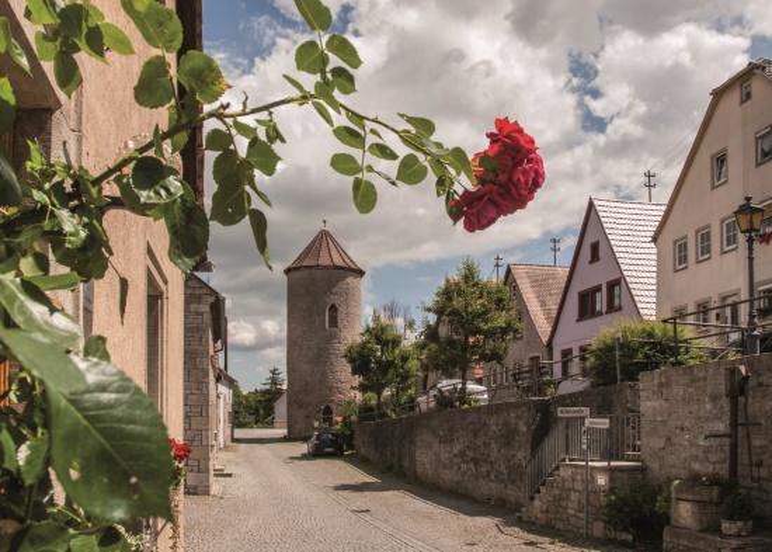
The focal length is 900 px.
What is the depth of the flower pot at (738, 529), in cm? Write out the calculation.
Edges: (720, 527), (752, 529)
Real span ~ 39.2 cm
Span in pixels = sqrt((752 - 720)**2 + (529 - 527)**2) = 32 px
Depth = focal length * real span / span in pixels = 900 * 39.2 / 32 = 1102.5 cm
